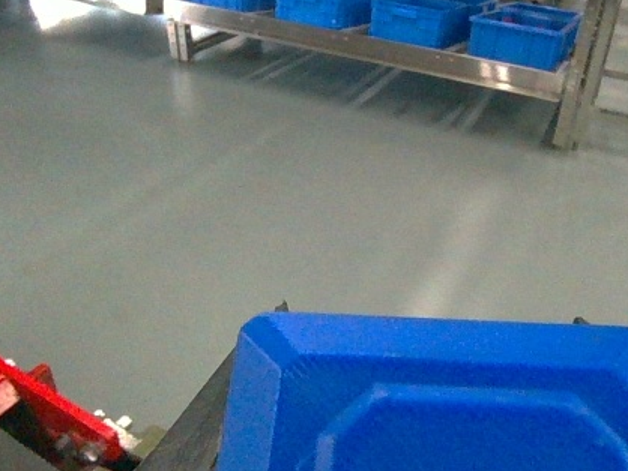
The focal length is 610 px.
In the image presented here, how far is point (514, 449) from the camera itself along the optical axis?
0.204 feet

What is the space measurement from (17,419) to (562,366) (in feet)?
1.611

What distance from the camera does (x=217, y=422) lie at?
7.2cm

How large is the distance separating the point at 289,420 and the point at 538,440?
1.02 inches

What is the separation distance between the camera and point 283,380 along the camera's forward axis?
0.210 ft

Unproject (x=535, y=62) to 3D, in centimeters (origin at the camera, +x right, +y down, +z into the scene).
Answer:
(84.0, -66.1, 221.1)

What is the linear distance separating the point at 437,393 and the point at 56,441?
458 mm

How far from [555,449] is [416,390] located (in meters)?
0.015

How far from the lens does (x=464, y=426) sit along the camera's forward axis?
0.063 metres

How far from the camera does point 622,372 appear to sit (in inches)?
2.45

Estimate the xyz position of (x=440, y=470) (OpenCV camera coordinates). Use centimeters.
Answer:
(1.3, 2.4, 6.2)

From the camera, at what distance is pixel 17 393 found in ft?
1.528

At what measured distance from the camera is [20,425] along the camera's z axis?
1.557 feet

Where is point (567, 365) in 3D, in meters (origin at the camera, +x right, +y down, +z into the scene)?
(0.027, 0.014, 0.063)

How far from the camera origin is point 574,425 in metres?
0.062

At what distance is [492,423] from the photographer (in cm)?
6.3

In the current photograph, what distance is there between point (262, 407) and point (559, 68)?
255.5 centimetres
